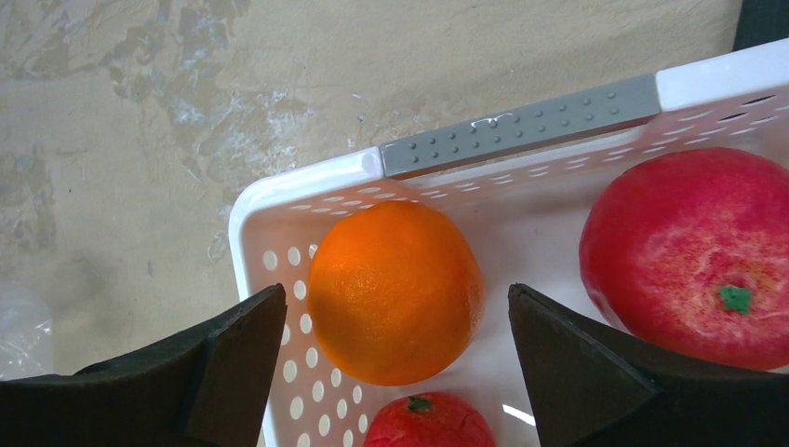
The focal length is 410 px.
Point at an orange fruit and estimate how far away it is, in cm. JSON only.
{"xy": [395, 295], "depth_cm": 14.0}
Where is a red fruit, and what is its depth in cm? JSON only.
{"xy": [431, 419], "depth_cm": 17.0}
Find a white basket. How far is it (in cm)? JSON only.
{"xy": [516, 200], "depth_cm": 19.5}
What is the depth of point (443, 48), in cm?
20.7
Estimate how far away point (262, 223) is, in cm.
15.4
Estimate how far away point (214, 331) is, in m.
0.100
